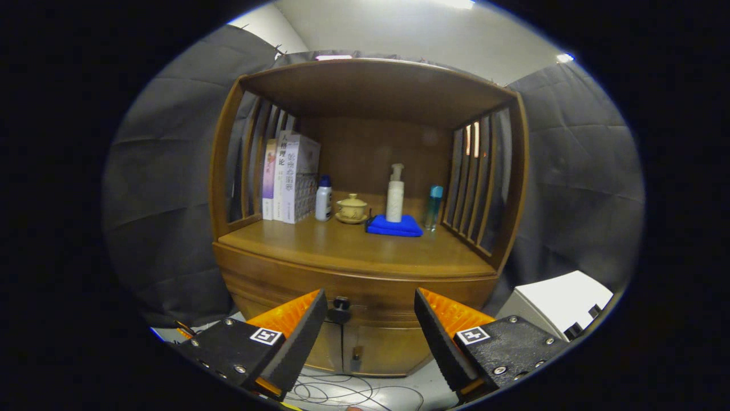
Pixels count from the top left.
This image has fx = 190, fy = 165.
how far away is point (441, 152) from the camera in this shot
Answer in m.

approximately 0.555 m

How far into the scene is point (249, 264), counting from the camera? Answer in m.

approximately 0.266 m

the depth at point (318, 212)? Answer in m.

approximately 0.486 m

